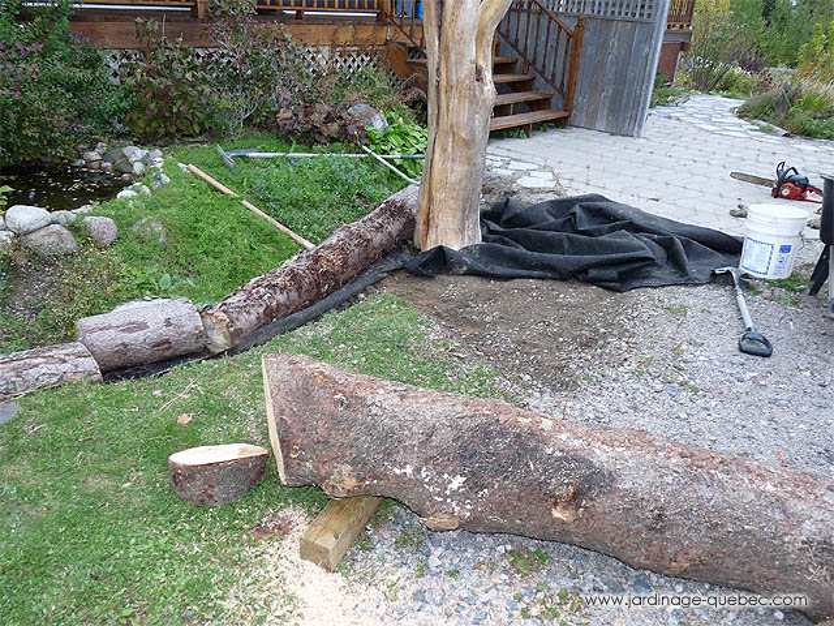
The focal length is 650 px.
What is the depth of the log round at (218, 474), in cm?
189.2
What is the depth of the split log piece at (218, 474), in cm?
189.2
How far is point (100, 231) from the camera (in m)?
3.265
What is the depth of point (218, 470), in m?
1.817
